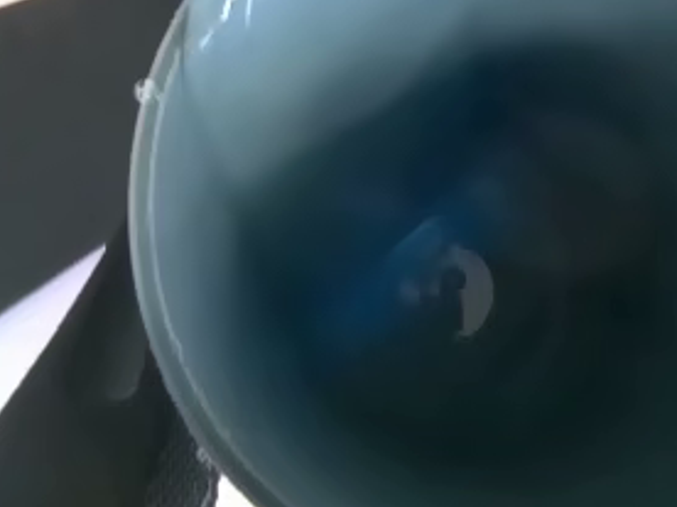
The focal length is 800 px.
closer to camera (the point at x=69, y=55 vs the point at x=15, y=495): The point at x=15, y=495
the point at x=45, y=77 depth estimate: 27.1 centimeters
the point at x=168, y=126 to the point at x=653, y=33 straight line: 5.7 centimeters
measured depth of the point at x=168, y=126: 7.0 centimeters
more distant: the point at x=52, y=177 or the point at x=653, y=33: The point at x=52, y=177
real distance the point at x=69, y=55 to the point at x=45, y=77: 1.1 centimeters
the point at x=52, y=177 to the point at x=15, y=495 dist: 25.8 centimeters
